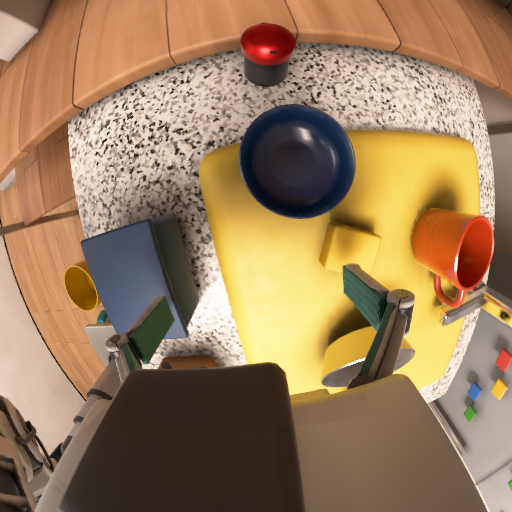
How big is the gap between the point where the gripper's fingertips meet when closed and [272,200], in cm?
8.5

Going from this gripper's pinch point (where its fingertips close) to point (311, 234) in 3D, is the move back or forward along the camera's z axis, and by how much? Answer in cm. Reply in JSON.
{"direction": "forward", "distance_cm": 4.8}

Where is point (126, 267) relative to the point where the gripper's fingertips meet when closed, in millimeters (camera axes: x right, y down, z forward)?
(-120, -21, 11)

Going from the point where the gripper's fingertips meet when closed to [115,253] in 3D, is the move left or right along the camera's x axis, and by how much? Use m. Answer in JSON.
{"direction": "left", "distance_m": 0.131}

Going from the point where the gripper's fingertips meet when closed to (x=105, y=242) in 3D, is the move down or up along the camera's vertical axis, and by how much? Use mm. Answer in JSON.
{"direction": "up", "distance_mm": 44}

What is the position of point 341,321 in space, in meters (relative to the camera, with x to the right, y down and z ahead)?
(0.106, 0.081, 0.248)

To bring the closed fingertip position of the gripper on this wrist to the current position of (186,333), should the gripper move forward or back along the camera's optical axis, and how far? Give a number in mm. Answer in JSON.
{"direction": "forward", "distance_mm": 31}

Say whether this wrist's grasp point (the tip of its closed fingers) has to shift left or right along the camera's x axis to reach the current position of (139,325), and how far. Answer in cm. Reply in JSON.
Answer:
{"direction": "left", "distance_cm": 7.7}

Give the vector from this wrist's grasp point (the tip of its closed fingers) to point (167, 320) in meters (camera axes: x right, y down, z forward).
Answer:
(-0.070, 0.021, -0.008)

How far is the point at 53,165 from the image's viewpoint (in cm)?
57.1

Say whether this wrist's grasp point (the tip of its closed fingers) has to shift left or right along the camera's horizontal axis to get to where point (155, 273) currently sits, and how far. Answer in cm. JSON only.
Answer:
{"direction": "left", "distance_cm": 8.9}

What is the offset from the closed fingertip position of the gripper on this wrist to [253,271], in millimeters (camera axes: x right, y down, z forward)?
(-1, -15, 59)

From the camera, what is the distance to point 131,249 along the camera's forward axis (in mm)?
176

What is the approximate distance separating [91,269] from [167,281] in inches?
3.60

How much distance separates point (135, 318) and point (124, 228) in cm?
9.4

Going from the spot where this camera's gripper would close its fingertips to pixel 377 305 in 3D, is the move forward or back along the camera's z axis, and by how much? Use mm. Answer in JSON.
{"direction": "back", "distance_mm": 61}

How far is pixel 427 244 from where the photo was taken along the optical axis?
184 millimetres

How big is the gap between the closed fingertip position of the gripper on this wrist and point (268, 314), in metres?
0.08

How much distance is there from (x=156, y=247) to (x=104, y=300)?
0.10 meters

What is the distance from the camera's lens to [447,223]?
15.9 cm
